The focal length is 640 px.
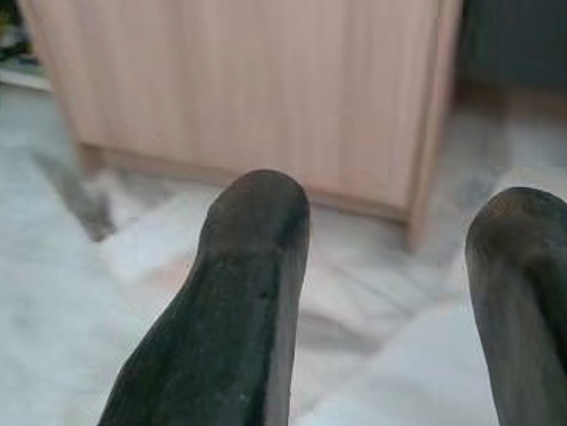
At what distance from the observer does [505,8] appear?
2.739ft

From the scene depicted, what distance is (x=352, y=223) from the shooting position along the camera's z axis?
1025mm

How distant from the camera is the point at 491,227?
3.70 inches

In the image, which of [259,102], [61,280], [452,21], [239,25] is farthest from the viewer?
[61,280]

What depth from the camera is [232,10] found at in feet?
2.572

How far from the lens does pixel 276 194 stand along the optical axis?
3.88 inches

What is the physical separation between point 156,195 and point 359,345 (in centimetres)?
43.4

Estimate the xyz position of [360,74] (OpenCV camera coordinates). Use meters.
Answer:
(0.097, -0.173, 0.787)

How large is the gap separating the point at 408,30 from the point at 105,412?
716 mm

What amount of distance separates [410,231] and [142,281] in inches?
15.72

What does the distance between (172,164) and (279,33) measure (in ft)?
1.097

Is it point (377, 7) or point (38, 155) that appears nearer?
point (377, 7)

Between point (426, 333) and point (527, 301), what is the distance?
0.829m

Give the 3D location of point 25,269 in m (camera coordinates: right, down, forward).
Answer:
(-0.377, 0.082, 0.975)

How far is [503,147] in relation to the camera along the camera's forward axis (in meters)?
1.157

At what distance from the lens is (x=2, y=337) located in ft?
2.930

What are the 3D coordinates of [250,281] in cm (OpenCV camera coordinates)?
(-0.4, 0.8, 7.1)

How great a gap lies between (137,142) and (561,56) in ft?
2.109

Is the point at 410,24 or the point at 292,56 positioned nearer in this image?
the point at 410,24

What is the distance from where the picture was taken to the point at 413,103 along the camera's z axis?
0.793 metres

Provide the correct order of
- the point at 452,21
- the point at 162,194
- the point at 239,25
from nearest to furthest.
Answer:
the point at 452,21
the point at 239,25
the point at 162,194

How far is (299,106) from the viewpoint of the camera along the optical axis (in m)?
0.854
